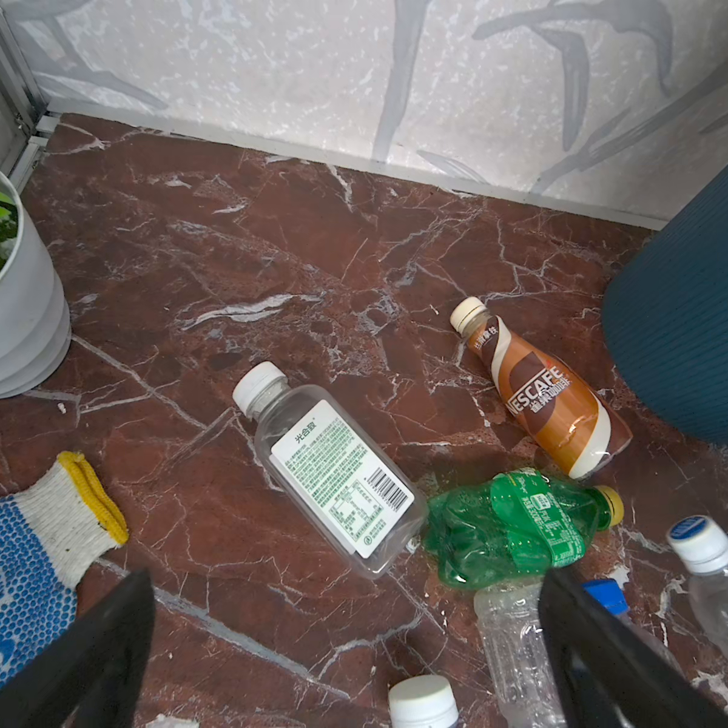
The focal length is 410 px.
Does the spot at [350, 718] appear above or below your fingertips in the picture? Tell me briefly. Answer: The spot at [350, 718] appears below the fingertips in the picture.
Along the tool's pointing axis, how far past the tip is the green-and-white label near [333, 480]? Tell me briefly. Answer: The green-and-white label near [333, 480]: 6.2 inches.
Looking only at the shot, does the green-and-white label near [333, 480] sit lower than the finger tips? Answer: No.
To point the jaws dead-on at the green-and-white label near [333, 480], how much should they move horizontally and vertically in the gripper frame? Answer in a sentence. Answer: It's 0.2 inches left and 4.2 inches down.
